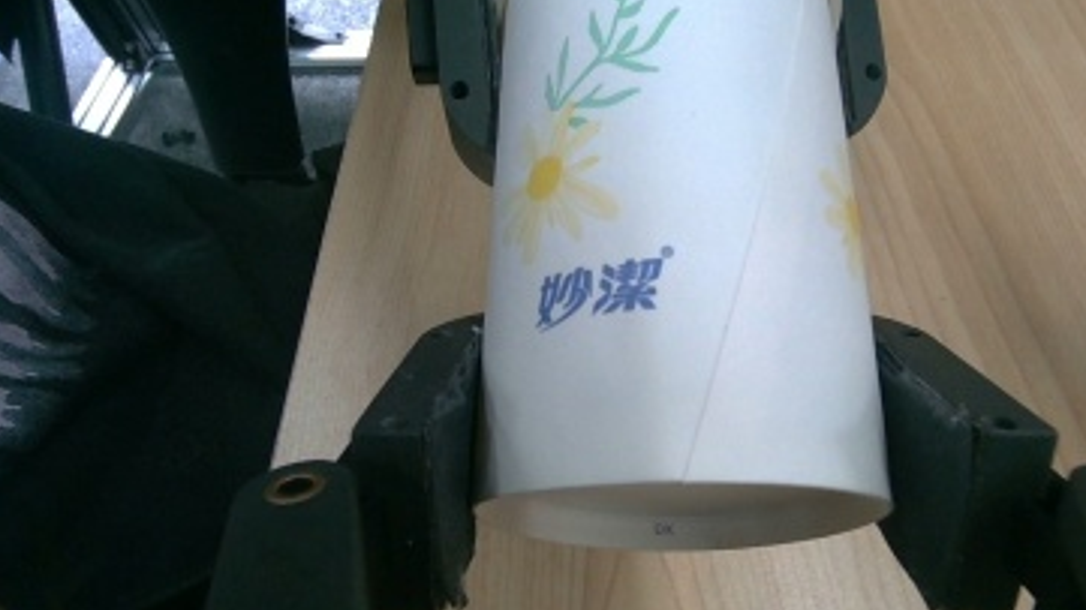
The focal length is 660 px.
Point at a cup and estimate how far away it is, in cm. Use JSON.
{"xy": [681, 338], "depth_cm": 6.9}
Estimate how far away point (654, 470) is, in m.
0.067
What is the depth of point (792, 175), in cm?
7.5
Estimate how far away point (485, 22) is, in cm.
9.2
